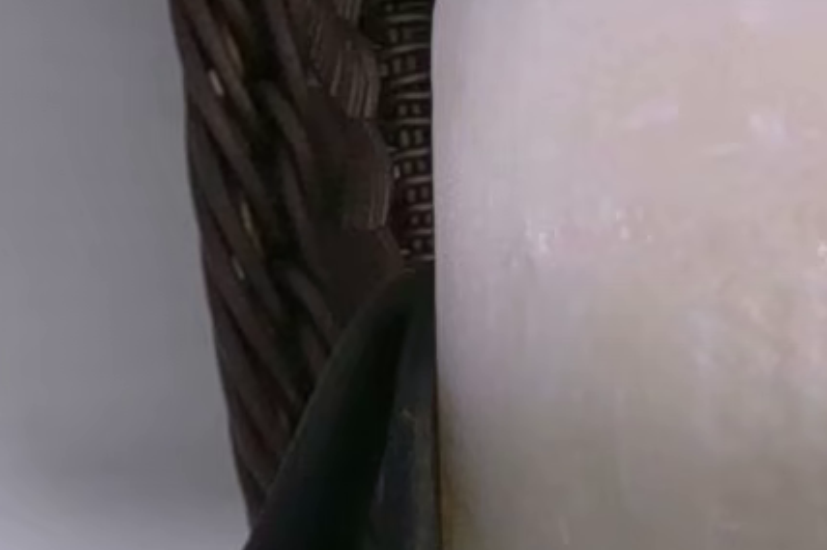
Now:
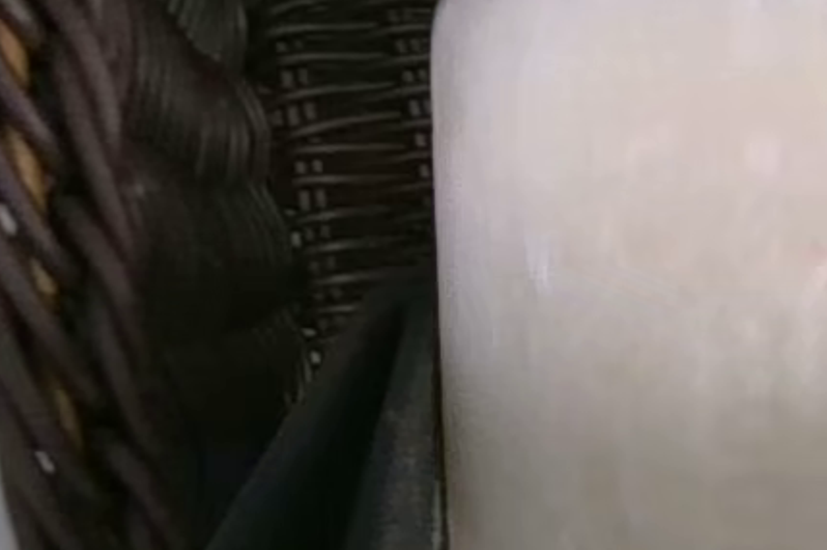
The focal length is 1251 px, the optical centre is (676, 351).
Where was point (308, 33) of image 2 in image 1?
out of view
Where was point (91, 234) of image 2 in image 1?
[282, 110]
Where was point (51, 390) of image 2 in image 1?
[249, 228]
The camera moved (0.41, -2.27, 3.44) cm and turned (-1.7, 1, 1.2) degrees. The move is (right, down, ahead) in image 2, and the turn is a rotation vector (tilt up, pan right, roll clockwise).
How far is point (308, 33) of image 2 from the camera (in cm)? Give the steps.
Same point in image 1: out of view, so can't triangulate
Depth ≈ 22.1 cm
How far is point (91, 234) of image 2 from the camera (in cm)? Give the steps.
Same point in image 1: (282, 110)
Lens distortion: small
Without the rotation = (282, 110) rotated by (1.7, -1, -1.2) degrees = (250, 78)
Shift in x = 250 - 91 = 159 px
Pixels from centre = 250 - 676 = -426 px
Depth = (focal length × move right - pixels from centre × move ahead) / shift = (1251 × 0.41 - (-426) × 3.44) / 159 = (512.91 - (-1465.44)) / 159 = 1978.35 / 159 = 12.4 cm
